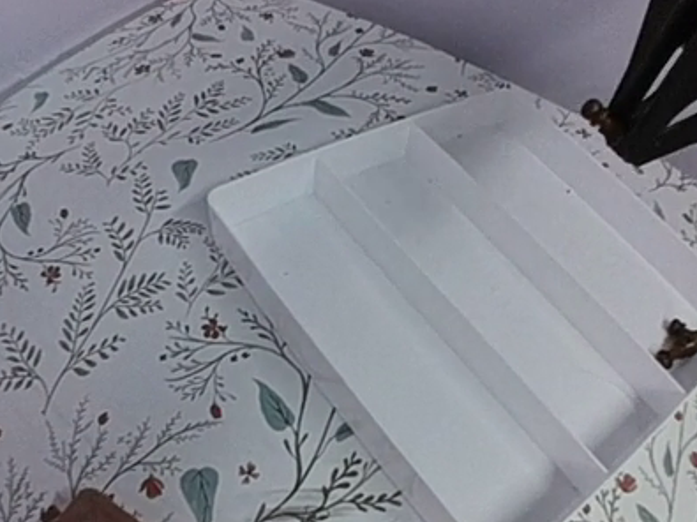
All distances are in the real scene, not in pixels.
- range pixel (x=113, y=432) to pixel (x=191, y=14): 42 centimeters.
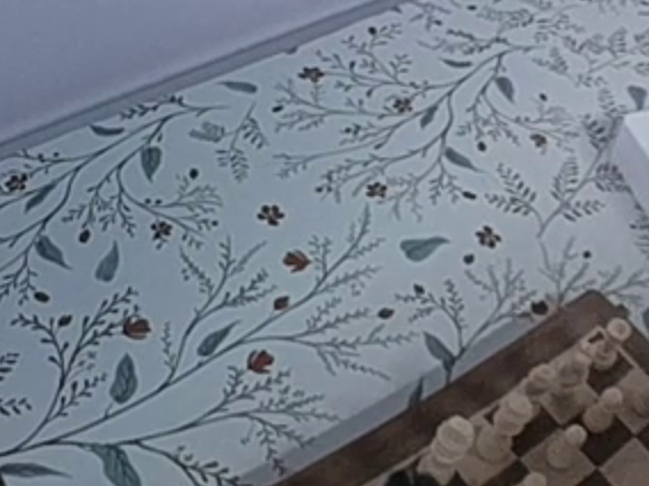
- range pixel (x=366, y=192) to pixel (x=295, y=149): 6 centimeters.
